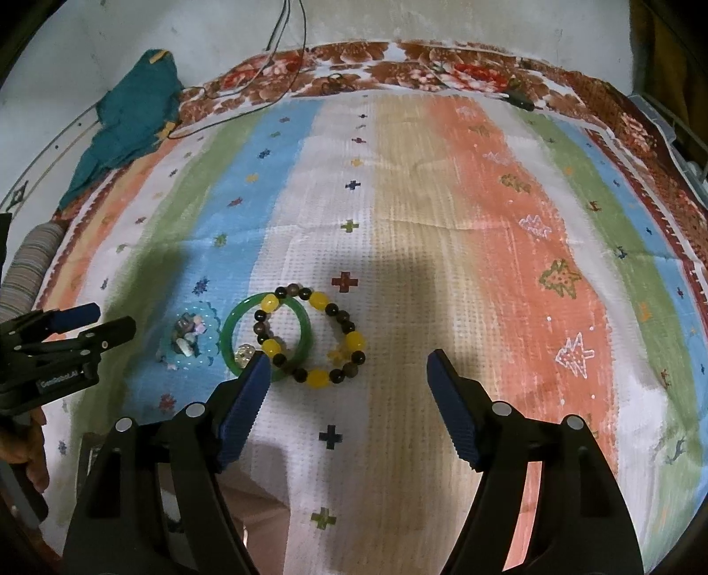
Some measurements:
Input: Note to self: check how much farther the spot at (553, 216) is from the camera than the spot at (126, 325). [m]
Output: 0.084 m
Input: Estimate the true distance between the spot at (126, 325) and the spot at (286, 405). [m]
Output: 0.132 m
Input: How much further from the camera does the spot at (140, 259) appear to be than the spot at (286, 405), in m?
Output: 0.098 m
